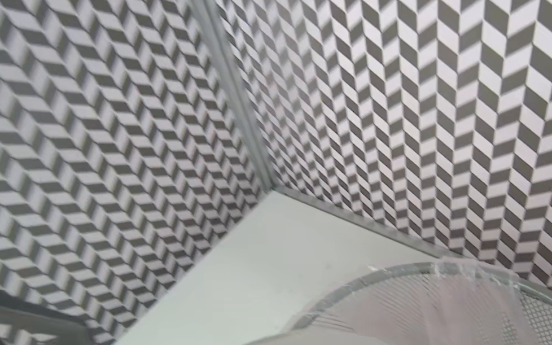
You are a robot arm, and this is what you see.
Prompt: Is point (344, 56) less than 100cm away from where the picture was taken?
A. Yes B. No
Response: A. Yes

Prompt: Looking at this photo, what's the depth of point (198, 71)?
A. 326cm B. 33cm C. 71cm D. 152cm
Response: C. 71cm

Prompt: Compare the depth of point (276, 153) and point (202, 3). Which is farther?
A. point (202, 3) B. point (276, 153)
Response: B. point (276, 153)

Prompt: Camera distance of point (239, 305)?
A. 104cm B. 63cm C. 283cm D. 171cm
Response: B. 63cm

